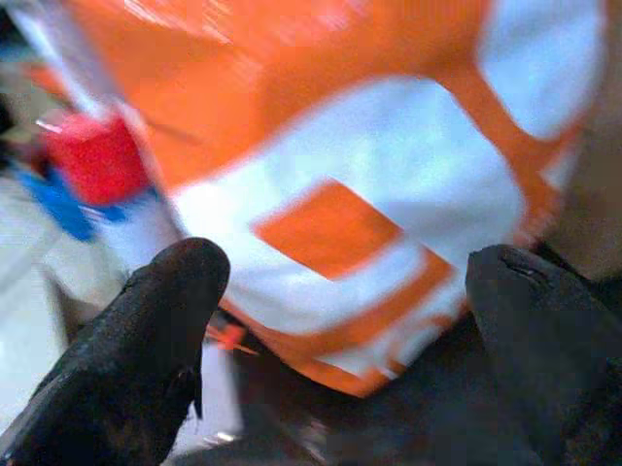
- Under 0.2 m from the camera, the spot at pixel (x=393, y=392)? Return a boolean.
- False
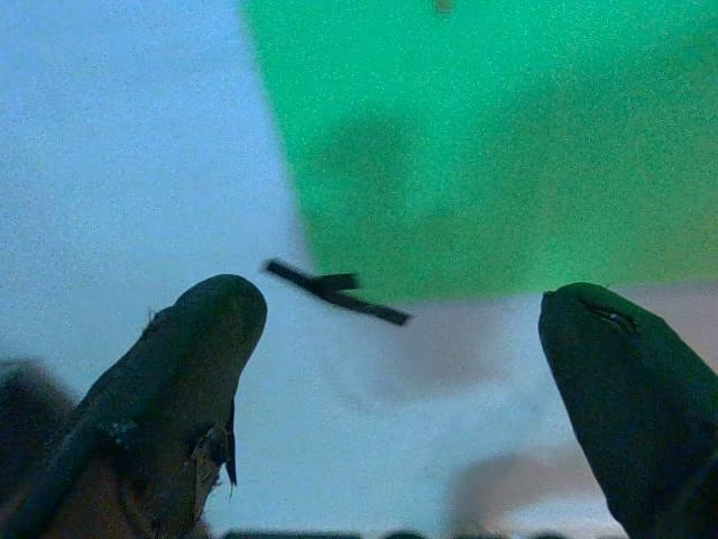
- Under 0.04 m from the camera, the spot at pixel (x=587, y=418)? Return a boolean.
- False
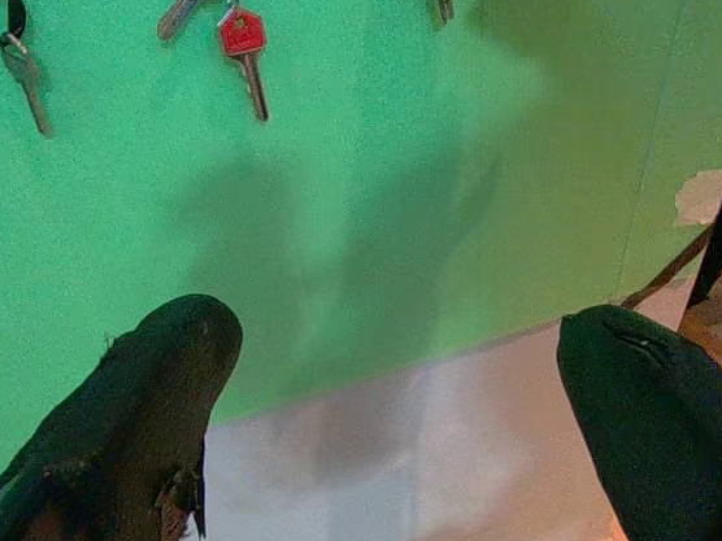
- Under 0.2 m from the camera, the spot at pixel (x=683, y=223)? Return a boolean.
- False
